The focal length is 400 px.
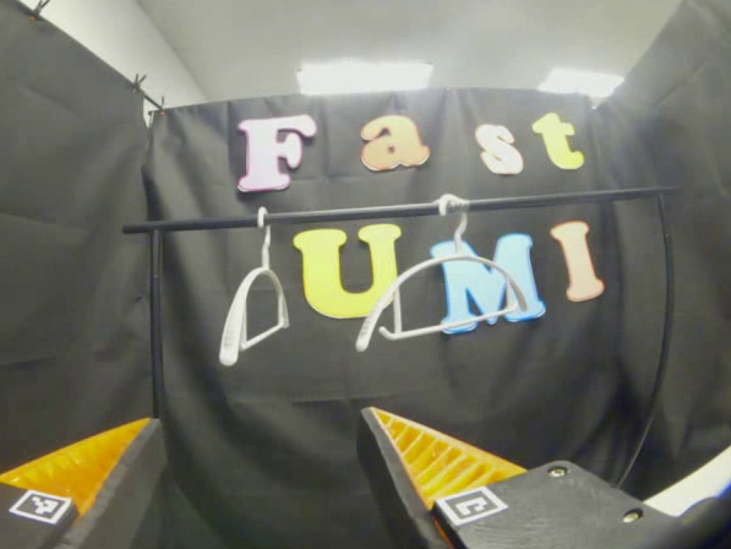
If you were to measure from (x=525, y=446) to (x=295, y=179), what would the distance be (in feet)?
4.131

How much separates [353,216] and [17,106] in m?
0.837

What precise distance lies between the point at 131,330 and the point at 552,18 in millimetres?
3188

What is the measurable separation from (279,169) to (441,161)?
21.77 inches

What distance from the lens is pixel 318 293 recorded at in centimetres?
116.0

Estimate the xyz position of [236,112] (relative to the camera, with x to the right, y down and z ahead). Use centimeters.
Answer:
(-44.0, -66.0, 123.2)

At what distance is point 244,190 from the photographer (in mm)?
1183

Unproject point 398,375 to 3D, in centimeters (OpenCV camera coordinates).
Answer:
(10.6, 32.6, 109.1)

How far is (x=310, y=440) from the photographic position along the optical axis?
102.8 cm

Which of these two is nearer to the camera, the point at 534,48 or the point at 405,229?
the point at 405,229

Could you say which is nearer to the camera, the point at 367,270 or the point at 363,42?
the point at 367,270

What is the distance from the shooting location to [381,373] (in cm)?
108.9

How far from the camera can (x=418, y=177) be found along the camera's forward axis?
1.263 metres

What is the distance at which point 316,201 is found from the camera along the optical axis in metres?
1.223

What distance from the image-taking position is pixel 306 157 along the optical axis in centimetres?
124.7

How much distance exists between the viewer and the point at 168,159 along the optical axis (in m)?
1.137

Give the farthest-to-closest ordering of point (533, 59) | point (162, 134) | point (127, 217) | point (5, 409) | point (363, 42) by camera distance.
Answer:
point (533, 59)
point (363, 42)
point (162, 134)
point (127, 217)
point (5, 409)

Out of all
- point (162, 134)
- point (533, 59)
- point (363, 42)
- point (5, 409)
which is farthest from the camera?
point (533, 59)

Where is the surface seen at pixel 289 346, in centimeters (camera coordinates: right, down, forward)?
(-20.7, 23.6, 109.3)

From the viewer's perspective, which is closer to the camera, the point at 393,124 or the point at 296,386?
the point at 296,386

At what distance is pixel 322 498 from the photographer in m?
0.989

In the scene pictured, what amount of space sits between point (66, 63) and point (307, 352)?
119.5 cm

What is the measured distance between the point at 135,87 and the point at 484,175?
130.9cm
